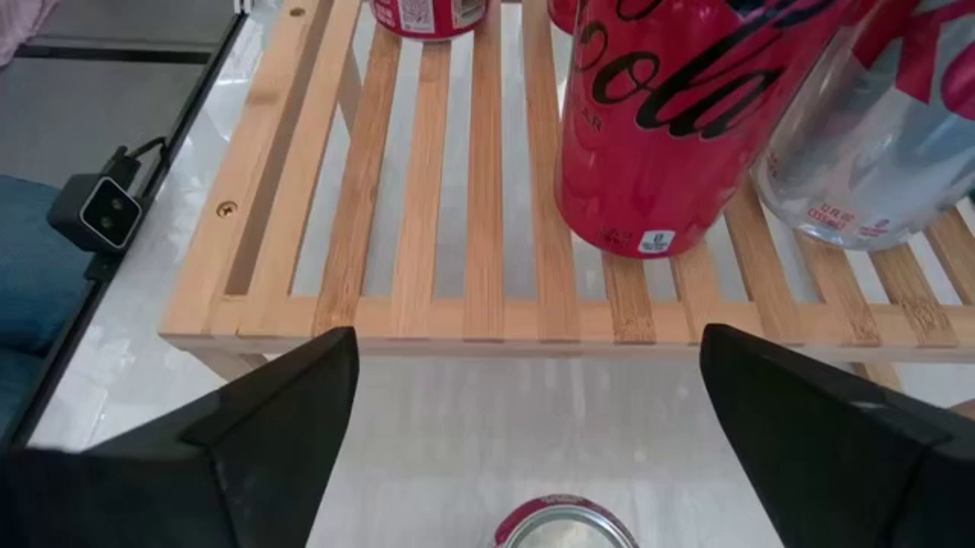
Input: Is the red can at x=689, y=66 left or right of the robot hand?
Output: right
Input: Is the red canned beverage at x=415, y=23 left or right of the robot hand?
Output: left
Input: Is the silver can at x=559, y=519 left or right of the robot hand?
Output: right
Input: What forward distance along the gripper's pointing direction separates the fingertips from the red can at x=689, y=66? A rough figure will do. Don't use digits.
Output: three centimetres
